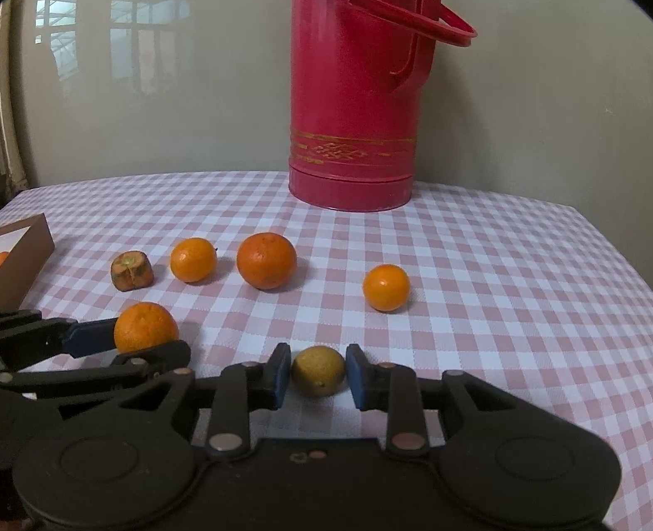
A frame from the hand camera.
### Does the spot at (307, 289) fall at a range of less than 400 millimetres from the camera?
yes

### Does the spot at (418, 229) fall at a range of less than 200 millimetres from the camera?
no

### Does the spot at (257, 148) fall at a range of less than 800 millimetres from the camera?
yes

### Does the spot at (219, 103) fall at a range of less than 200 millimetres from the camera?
no

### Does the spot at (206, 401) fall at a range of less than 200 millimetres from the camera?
yes

